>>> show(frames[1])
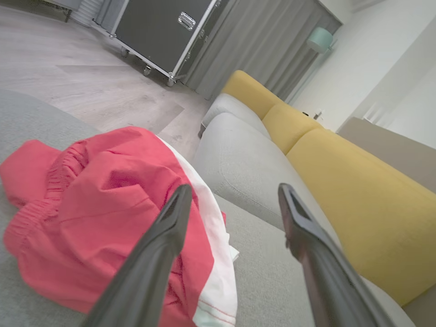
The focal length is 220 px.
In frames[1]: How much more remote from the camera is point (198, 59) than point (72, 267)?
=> Point (198, 59) is 318 cm farther back.
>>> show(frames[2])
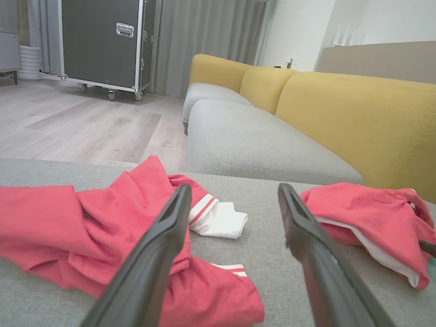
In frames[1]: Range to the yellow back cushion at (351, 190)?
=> About 92 cm.
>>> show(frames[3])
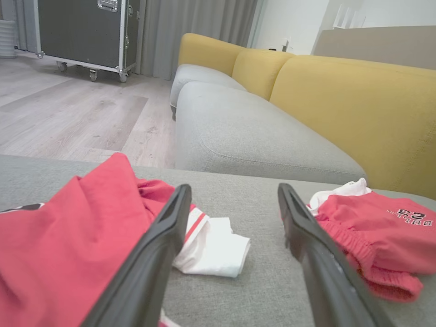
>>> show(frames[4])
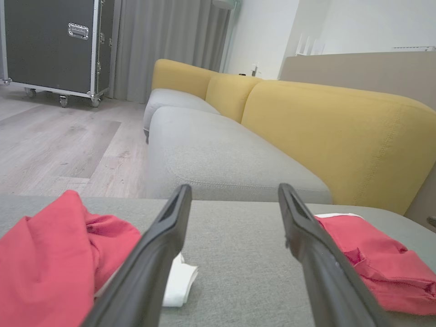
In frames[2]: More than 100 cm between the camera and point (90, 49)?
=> Yes
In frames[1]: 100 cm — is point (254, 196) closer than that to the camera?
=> Yes
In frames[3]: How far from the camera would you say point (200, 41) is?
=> About 244 cm from the camera.
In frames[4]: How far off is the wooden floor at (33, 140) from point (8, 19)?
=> Best guess: 127 cm.
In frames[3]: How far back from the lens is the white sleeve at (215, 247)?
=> 18 cm, roughly.
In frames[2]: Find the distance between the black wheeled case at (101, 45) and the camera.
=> The camera is 216 cm from the black wheeled case at (101, 45).
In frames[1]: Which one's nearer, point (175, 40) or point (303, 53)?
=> It looks like point (175, 40) is nearer.
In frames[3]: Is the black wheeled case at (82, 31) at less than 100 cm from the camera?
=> No
